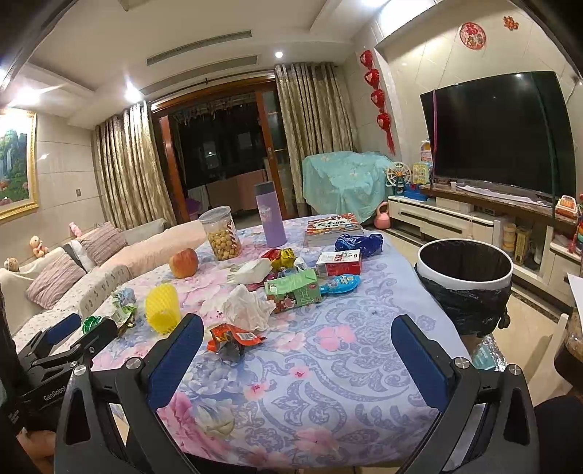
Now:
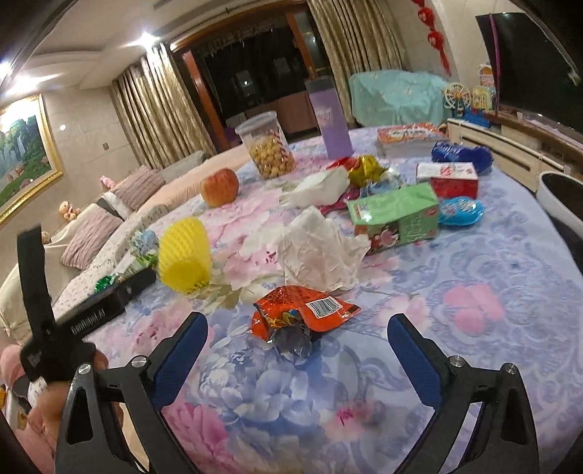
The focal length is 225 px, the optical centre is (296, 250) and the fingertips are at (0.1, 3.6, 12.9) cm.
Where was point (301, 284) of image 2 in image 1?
[235, 326]
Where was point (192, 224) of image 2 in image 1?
[170, 289]
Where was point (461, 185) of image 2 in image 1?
[347, 266]
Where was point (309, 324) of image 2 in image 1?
[236, 340]
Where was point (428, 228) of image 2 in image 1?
[314, 296]
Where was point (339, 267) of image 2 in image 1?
[256, 317]
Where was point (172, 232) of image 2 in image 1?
[156, 291]
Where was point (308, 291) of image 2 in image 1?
[239, 329]
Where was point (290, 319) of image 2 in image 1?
[228, 337]
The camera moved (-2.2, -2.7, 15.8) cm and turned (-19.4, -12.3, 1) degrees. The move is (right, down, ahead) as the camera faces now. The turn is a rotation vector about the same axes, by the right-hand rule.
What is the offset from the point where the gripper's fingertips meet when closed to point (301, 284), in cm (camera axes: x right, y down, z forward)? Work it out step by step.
In image 1: (235, 326)
Lens distortion: too large to triangulate
Depth by eye ≈ 19.4 cm
Right of the camera = (x − centre x) × depth / focal length = (301 − 296) × 19.4 / 225 = 0.4 cm
Down from the camera = (y − centre y) × depth / focal length = (284 − 250) × 19.4 / 225 = 2.9 cm
Offset = (right, down, depth) − fingertips = (0.4, 2.9, 19.4) − (0.1, 3.6, 12.9) = (0.3, -0.7, 6.5) cm
Between the fingers? no
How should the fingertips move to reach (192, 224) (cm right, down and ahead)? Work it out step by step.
In image 1: (170, 289)
Lens distortion: too large to triangulate
Depth by eye ≈ 26.2 cm
Right of the camera ≈ -13.1 cm
Down from the camera ≈ -3.3 cm
Offset = (right, down, depth) − fingertips = (-13.1, -3.3, 26.2) − (0.1, 3.6, 12.9) = (-13.2, -6.9, 13.3) cm
Between the fingers? no
